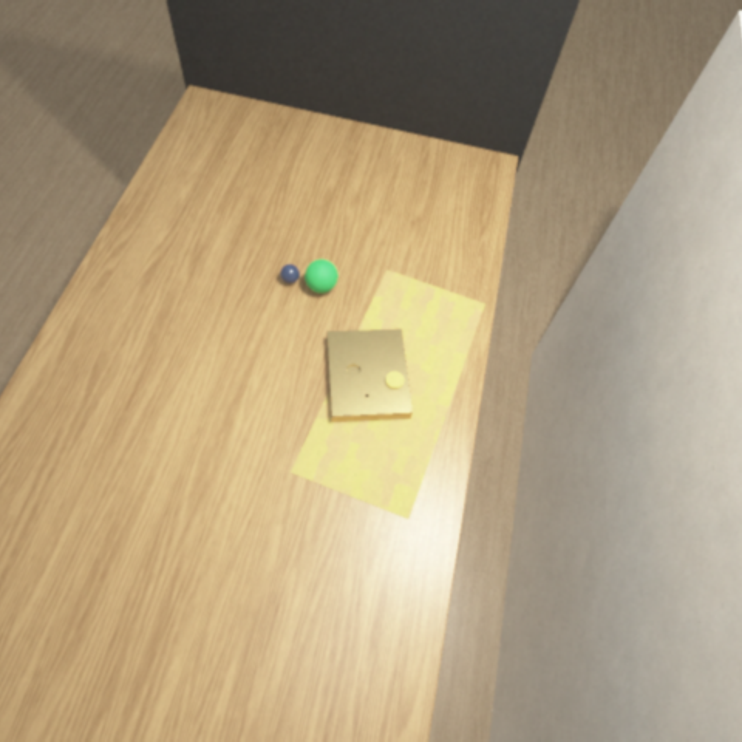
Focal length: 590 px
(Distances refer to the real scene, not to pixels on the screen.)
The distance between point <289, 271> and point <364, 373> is 26.4 centimeters.
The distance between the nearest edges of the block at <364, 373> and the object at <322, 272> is 9.2 centimeters.
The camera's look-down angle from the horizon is 61 degrees.
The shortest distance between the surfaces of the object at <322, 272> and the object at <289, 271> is 1.3 centimeters.
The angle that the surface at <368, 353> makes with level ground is 0 degrees.
